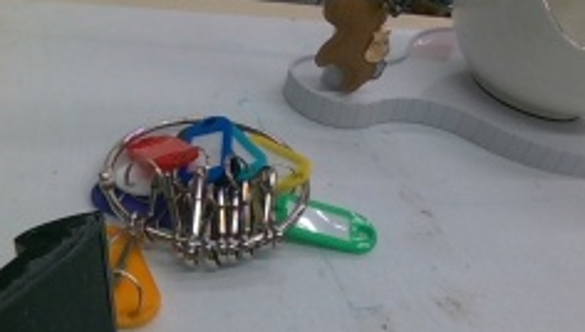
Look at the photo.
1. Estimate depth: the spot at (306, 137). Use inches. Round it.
11 in
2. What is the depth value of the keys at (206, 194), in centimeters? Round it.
21 cm
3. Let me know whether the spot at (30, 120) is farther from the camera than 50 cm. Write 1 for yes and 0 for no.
0
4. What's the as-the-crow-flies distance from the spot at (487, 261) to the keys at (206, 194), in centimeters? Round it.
13 cm
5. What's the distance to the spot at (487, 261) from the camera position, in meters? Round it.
0.24 m
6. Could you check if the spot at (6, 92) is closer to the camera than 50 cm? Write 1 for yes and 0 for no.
1
